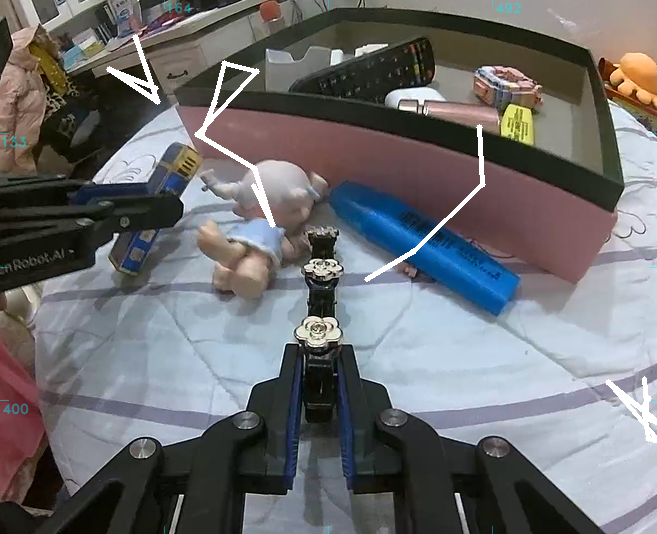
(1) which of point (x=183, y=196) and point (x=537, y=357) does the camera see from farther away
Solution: Point (x=183, y=196).
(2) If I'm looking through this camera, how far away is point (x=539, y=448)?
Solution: Close to 3.7 inches.
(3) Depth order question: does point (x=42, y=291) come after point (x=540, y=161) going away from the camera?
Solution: Yes.
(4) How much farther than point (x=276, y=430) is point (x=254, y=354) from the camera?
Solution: I'd say 2.4 inches.
